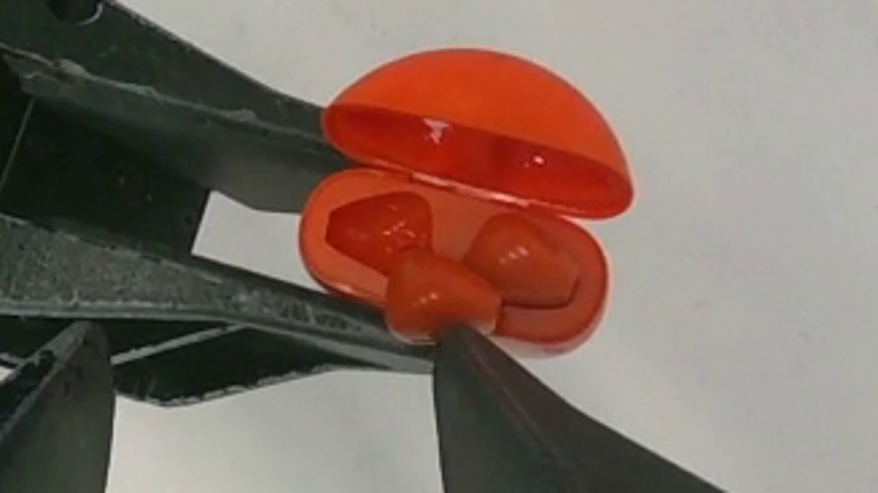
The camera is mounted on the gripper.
Compared with the jaws, the red charging case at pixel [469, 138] is off to the right.
The approach depth from the fingertips to the red charging case is about 0.027 meters.
